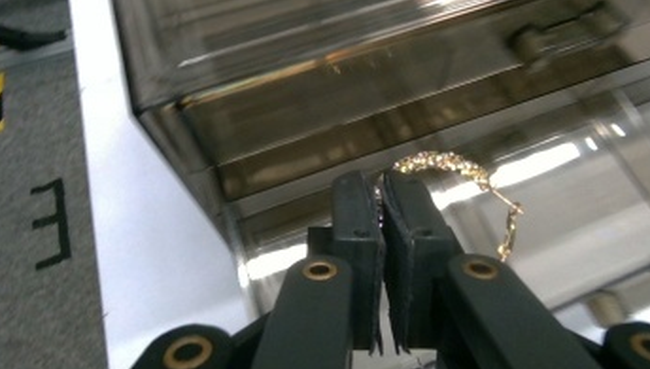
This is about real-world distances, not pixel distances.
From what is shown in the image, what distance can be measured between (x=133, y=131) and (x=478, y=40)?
17.2 cm

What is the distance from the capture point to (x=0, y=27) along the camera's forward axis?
1018mm

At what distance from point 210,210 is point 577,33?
121mm

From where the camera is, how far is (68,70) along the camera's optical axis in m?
1.05

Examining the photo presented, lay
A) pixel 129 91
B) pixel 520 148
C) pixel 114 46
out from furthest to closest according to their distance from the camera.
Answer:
1. pixel 114 46
2. pixel 520 148
3. pixel 129 91

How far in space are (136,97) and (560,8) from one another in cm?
11.3

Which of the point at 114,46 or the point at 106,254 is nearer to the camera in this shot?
the point at 106,254

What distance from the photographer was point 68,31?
1.10 metres

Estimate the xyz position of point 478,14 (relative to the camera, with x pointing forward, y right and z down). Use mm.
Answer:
(102, 39, -43)

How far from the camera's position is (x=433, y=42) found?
105mm

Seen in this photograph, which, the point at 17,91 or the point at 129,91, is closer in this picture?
the point at 129,91

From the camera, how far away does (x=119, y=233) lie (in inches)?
7.21

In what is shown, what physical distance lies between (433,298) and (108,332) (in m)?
0.14

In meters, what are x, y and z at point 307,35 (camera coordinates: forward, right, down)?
(0.098, -0.004, -0.036)

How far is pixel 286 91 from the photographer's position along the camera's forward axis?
0.10m

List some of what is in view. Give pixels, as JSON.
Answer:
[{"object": "gold bracelet", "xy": [460, 182]}]

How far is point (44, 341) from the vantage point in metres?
0.75

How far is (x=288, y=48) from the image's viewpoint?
0.312 ft
